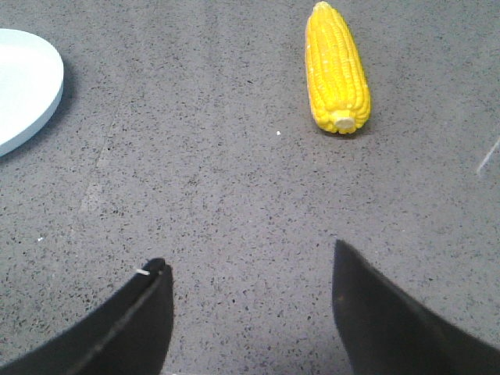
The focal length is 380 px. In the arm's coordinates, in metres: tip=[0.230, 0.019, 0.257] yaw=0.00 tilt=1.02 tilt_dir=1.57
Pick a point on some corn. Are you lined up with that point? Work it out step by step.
Corn: at (337, 87)
Going straight down, the gripper lands: below the picture
Gap right in the picture ≈ 0.072 m
Gap up in the picture ≈ 0.214 m
Picture right, in the arm's axes = (cos(yaw), sin(yaw)) = (cos(0.00), sin(0.00)) = (1.000, 0.000)
Picture up, in the arm's axes = (-sin(yaw), cos(yaw)) = (0.000, 1.000)
Move = gap right * picture right + gap up * picture up = 0.072 * (1.000, 0.000) + 0.214 * (0.000, 1.000) = (0.072, 0.214) m
Goal = tip + move = (0.230, 0.019) + (0.072, 0.214) = (0.302, 0.233) m
Length of the move = sqrt(0.072^2 + 0.214^2) = 0.226 m
Lined up (within 0.02 m)? 0.226 >= 0.02, so no
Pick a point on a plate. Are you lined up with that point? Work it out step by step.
Plate: at (32, 69)
Going straight down, the gripper lands: below the picture
Gap right in the picture ≈ -0.221 m
Gap up in the picture ≈ 0.282 m
Picture right, in the arm's axes = (cos(yaw), sin(yaw)) = (cos(0.00), sin(0.00)) = (1.000, 0.000)
Picture up, in the arm's axes = (-sin(yaw), cos(yaw)) = (0.000, 1.000)
Move = gap right * picture right + gap up * picture up = -0.221 * (1.000, 0.000) + 0.282 * (0.000, 1.000) = (-0.221, 0.282) m
Goal = tip + move = (0.230, 0.019) + (-0.221, 0.282) = (0.009, 0.301) m
Length of the move = sqrt((-0.221)^2 + 0.282^2) = 0.358 m
Lined up (within 0.02 m)? 0.358 >= 0.02, so no
